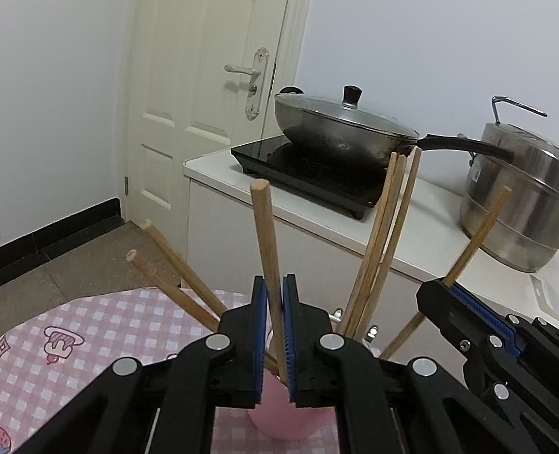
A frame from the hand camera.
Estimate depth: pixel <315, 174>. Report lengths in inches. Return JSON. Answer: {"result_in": 20.6}
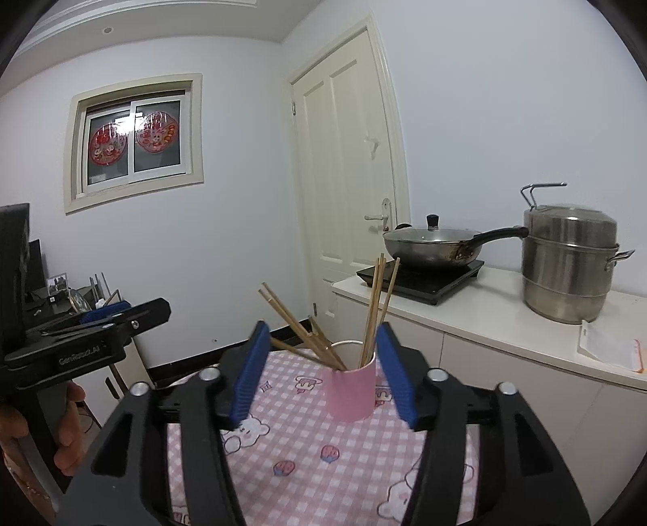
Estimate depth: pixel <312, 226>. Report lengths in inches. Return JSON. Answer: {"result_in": 68.8}
